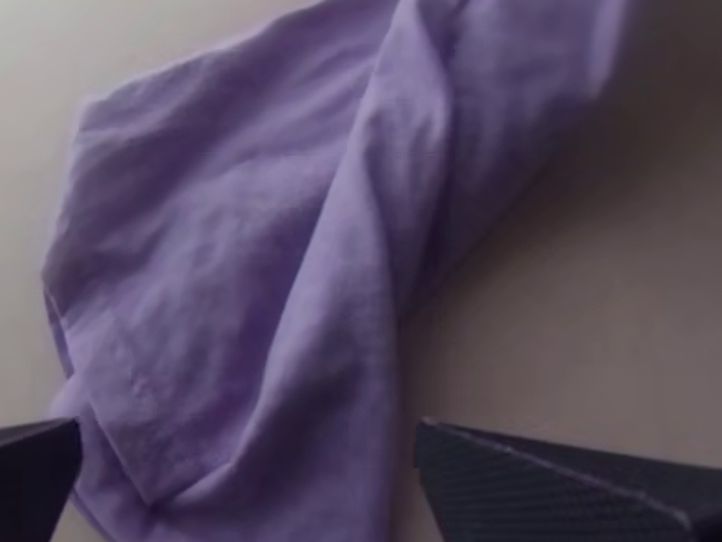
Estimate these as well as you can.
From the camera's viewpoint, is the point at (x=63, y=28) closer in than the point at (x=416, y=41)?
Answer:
No.
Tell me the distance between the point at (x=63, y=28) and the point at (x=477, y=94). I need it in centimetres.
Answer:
Somewhere around 22.8 centimeters.
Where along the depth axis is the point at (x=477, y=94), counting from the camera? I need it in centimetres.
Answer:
Close to 18.6 centimeters.
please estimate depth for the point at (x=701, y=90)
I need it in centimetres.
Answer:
Maybe 24.2 centimeters.
